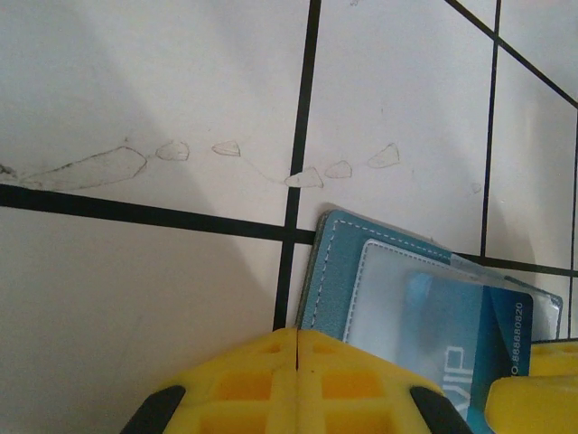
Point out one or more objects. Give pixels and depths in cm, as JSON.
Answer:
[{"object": "tabletop", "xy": [135, 271], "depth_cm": 7.5}, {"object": "teal card holder", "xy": [328, 271], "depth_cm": 9.9}]

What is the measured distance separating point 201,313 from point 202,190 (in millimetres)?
28

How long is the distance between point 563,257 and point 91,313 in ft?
0.762

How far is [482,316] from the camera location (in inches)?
4.92

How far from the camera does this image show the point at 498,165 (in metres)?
0.159

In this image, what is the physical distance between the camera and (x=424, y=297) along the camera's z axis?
0.118 meters

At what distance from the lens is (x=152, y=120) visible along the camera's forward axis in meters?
0.077

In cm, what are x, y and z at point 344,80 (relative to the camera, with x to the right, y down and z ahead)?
(1.7, -4.2, 10.7)

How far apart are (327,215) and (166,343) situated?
0.172 ft

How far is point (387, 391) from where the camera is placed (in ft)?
0.206

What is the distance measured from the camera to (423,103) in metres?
0.129

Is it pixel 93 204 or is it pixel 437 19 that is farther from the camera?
pixel 437 19

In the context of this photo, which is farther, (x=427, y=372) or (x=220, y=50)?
(x=427, y=372)

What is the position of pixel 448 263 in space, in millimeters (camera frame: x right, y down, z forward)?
(57, 16, 127)

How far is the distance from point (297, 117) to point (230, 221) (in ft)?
0.113

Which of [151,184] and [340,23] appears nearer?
[151,184]

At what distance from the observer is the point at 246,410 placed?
5.8 cm

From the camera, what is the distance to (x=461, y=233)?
0.466 ft
